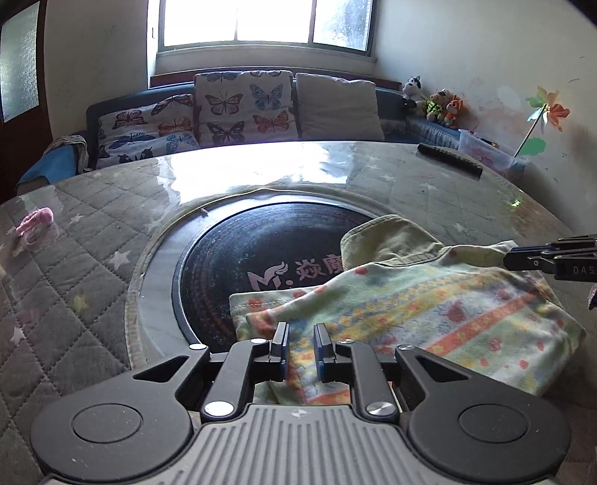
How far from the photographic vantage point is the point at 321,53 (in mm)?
2066

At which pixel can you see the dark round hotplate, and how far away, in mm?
(238, 261), 242 mm

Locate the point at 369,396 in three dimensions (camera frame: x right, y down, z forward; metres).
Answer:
(0.018, 0.035, 0.066)

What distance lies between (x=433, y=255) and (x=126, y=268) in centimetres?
28.4

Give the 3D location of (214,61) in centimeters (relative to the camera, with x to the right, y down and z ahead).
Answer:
(-73.3, -169.7, 181.3)

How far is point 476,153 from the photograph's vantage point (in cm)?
132.1

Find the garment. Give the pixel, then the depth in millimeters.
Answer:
(428, 309), 180 millimeters

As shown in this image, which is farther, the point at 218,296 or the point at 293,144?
the point at 293,144

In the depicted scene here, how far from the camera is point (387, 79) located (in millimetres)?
2189

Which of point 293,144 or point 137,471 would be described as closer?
point 137,471

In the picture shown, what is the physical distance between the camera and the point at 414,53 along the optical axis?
1766mm

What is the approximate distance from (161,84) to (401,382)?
2155 millimetres

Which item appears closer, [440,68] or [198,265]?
[198,265]

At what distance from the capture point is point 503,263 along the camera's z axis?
0.240 meters

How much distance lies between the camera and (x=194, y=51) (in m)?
1.687

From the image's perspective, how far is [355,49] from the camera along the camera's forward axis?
2191 mm

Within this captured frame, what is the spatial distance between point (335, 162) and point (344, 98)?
4.982 ft

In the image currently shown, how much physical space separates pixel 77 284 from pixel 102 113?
67.02 inches

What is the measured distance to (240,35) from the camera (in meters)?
1.843
